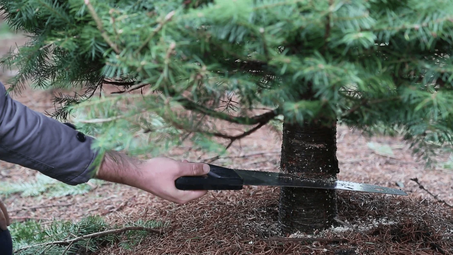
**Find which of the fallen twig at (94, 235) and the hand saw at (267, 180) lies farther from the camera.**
That's the fallen twig.

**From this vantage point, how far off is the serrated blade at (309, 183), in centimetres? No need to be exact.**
Estimated at 110cm.

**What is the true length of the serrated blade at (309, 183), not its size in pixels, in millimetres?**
Around 319mm long.

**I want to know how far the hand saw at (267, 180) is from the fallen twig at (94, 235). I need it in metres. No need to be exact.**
Somewhere around 0.42m.

